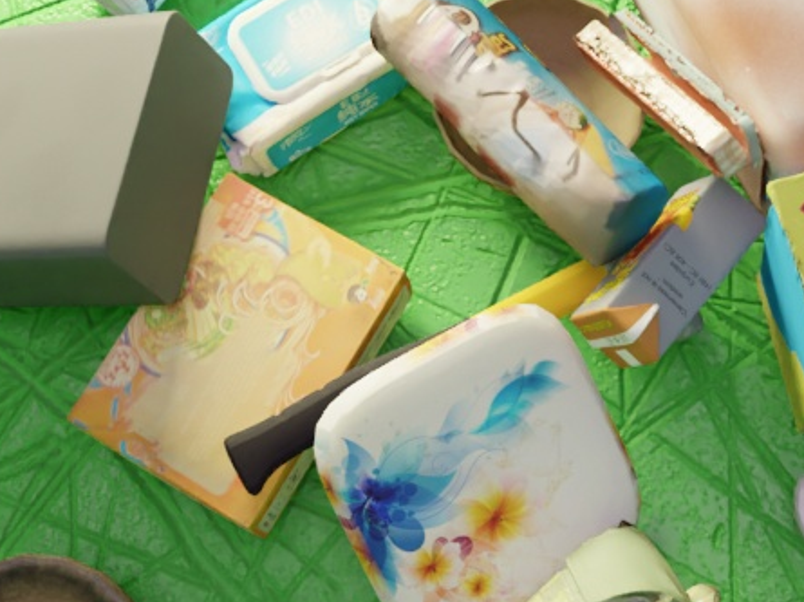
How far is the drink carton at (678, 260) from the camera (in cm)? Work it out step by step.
Opposite edges: (740, 194), (603, 352)
Actual size parallel to the image plane ~ 13.6 cm
Size in the image = sqrt((740 - 603)**2 + (352 - 194)**2) = 209 px
Focal length ~ 1660 px
Depth = focal length * actual size / size in the image = 1660 * 13.6 / 209 = 108.0 cm
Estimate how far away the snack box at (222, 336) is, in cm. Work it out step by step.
Opposite edges: (319, 221), (162, 481)
Actual size parallel to the image plane ~ 20.4 cm
Size in the image = sqrt((319 - 162)**2 + (481 - 221)**2) = 304 px
Depth = focal length * actual size / size in the image = 1660 * 20.4 / 304 = 111.4 cm
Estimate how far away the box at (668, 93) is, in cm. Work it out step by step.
Opposite edges: (590, 21), (762, 179)
Actual size parallel to the image plane ~ 15.2 cm
Size in the image = sqrt((762 - 590)**2 + (179 - 21)**2) = 234 px
Depth = focal length * actual size / size in the image = 1660 * 15.2 / 234 = 107.8 cm
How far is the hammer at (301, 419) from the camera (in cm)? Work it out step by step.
Opposite edges: (230, 464), (648, 304)
Actual size parallel to the image plane ~ 29.1 cm
Size in the image = sqrt((648 - 230)**2 + (464 - 304)**2) = 448 px
Depth = focal length * actual size / size in the image = 1660 * 29.1 / 448 = 107.8 cm
